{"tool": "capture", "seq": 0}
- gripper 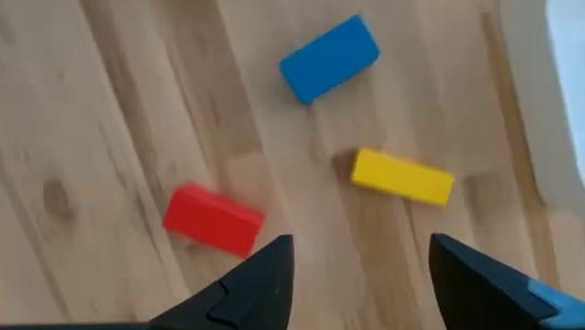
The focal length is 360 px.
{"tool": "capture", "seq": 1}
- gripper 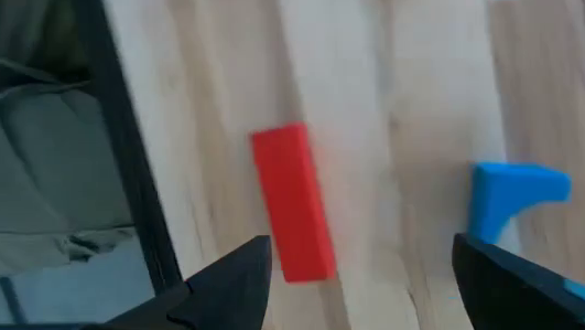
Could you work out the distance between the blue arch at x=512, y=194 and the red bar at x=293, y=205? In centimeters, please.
approximately 9.6cm
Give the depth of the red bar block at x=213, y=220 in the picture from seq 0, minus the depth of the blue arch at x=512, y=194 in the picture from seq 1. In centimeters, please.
10.0cm
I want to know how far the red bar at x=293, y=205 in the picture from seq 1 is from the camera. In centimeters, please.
approximately 17.5cm
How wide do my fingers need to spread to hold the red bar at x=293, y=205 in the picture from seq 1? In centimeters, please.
approximately 2.8cm
